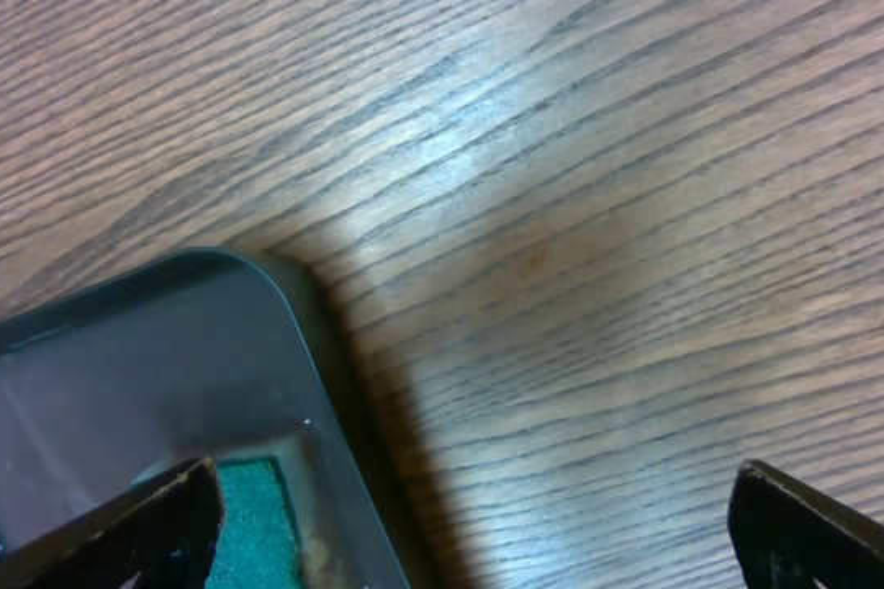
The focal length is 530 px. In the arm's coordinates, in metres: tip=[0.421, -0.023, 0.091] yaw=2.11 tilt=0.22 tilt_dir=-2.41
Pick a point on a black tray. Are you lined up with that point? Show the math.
Black tray: at (185, 359)
Where the gripper would land: (486, 333)
Error right in the image ≈ -0.113 m
Error up in the image ≈ -0.012 m
Image right, in the arm's axes = (cos(yaw), sin(yaw)) = (cos(2.11), sin(2.11)) = (-0.513, 0.858)
Image up, in the arm's axes = (-sin(yaw), cos(yaw)) = (-0.858, -0.513)
Move = error right × image right + error up × image up = -0.113 × (-0.513, 0.858) + (-0.012) × (-0.858, -0.513) = (0.068, -0.091) m
Goal = tip + move = (0.421, -0.023) + (0.068, -0.091) = (0.489, -0.114) m
Length of the move = √(0.068² + (-0.091)²) = 0.114 m
Lined up (within 0.02 m)? 0.114 ≥ 0.02, so no
